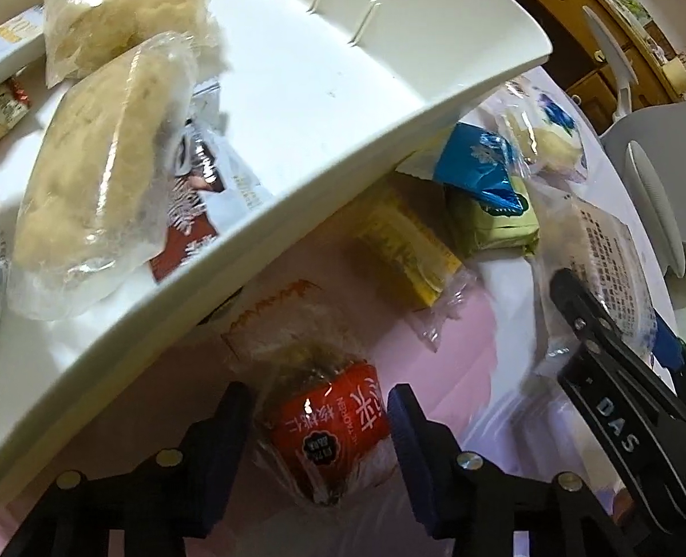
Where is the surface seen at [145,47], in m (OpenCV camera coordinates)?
(-0.064, -0.081, 0.087)

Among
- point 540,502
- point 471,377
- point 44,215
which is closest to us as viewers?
point 540,502

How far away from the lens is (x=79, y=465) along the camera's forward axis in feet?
0.30

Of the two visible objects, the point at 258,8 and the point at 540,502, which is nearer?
the point at 540,502

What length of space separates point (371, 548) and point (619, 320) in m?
0.16

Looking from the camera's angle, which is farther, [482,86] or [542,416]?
[542,416]

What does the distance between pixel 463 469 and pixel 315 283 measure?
9.0 centimetres

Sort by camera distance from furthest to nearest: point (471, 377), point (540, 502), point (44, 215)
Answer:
point (471, 377) > point (44, 215) > point (540, 502)

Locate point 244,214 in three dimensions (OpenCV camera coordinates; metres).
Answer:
(-0.034, -0.022, 0.117)

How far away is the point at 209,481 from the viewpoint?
0.07 m

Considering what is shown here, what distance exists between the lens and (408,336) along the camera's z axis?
148mm

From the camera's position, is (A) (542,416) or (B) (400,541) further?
(A) (542,416)

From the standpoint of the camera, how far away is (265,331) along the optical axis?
11.5cm

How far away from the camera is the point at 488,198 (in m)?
0.13

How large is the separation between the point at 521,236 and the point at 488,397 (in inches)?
3.28

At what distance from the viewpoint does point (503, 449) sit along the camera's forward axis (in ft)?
0.51

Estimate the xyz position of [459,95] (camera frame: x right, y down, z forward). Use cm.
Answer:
(2.8, -4.3, 7.1)

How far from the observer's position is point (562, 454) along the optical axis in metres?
0.17

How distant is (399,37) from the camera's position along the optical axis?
0.16 metres

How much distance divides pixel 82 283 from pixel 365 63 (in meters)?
0.18

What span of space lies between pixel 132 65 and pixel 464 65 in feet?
0.48

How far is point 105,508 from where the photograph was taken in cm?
5.3

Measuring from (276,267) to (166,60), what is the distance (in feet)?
0.29
